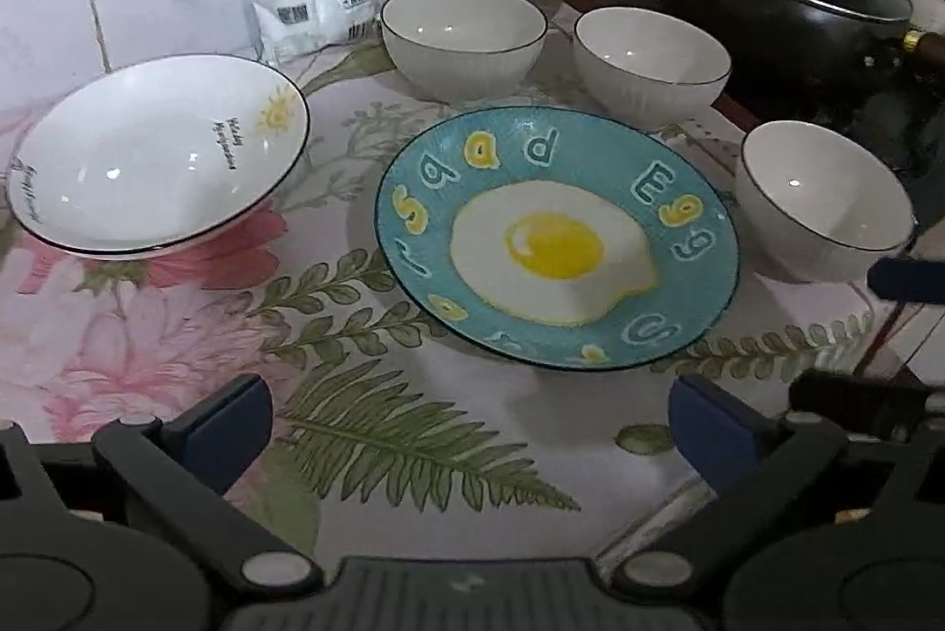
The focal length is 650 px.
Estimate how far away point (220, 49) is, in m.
0.504
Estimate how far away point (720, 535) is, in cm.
6.5
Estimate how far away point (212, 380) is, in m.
0.288
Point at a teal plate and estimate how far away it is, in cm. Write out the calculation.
Position in the image: (554, 236)
Edges: (377, 193), (737, 283)
Apparent span = √((737 - 377)² + (283 - 193)²) = 371 px
True span ≈ 19.4 cm
Depth = focal length × true span / apparent span = 650 × 19.4 / 371 = 34.0 cm
